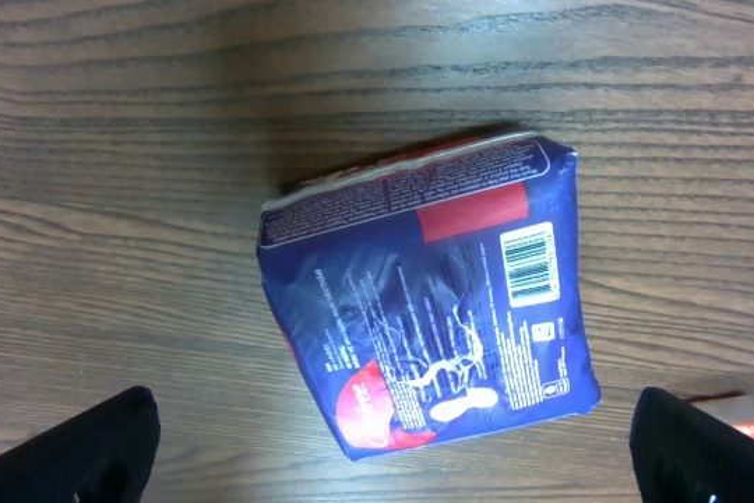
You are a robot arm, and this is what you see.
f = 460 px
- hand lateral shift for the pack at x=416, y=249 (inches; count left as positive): -0.5
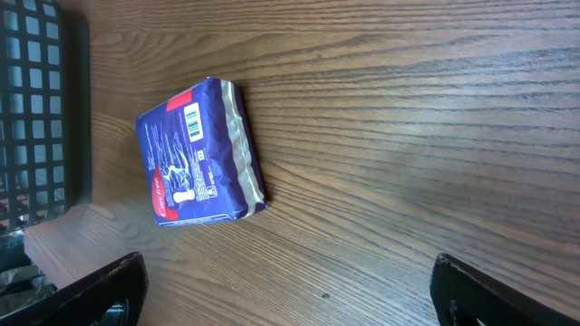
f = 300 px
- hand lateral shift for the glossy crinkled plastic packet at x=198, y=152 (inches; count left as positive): 3.2
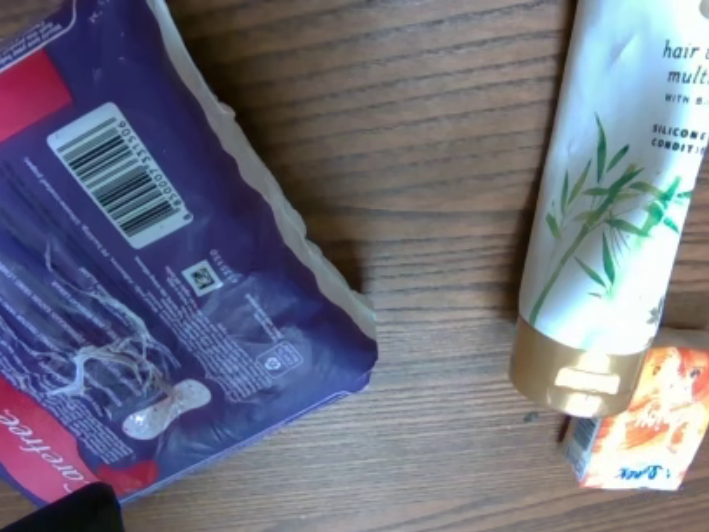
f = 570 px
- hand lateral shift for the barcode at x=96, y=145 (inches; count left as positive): 2.8
